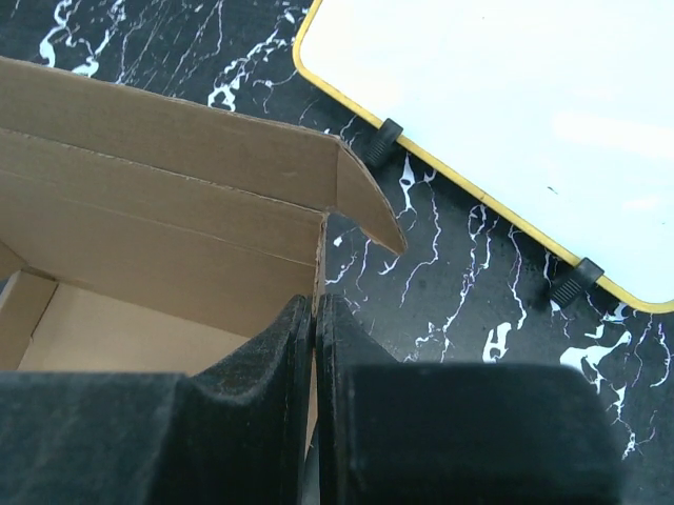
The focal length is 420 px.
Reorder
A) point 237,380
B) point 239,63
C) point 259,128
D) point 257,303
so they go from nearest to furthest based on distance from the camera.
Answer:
point 237,380 < point 259,128 < point 257,303 < point 239,63

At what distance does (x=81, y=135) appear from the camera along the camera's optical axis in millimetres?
137

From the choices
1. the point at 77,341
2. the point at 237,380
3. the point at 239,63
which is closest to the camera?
the point at 237,380

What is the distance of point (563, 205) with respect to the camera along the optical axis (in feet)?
0.80

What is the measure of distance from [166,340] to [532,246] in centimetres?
25.1

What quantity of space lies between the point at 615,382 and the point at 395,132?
0.674 ft

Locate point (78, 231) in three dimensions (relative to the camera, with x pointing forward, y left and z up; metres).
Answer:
(0.201, 0.127, 0.012)

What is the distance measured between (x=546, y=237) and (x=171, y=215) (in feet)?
0.69

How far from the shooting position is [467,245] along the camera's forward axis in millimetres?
281

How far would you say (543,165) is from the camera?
0.25 meters

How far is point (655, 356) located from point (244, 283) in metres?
0.25

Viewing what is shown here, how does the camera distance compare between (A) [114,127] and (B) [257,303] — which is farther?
(B) [257,303]

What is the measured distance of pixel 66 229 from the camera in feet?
0.66

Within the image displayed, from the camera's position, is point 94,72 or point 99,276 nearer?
point 99,276

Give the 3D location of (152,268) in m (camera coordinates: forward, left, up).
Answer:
(0.220, 0.099, -0.007)

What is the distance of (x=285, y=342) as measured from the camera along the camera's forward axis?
9.7 centimetres

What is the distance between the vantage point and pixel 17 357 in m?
0.27

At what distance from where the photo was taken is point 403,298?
272 millimetres

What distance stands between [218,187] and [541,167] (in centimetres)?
19.6

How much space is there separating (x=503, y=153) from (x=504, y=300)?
93 millimetres

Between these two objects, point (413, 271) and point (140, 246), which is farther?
point (413, 271)

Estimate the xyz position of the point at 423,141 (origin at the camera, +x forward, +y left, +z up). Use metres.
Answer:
(0.272, -0.057, 0.076)

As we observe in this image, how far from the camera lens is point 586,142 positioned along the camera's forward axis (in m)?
0.23
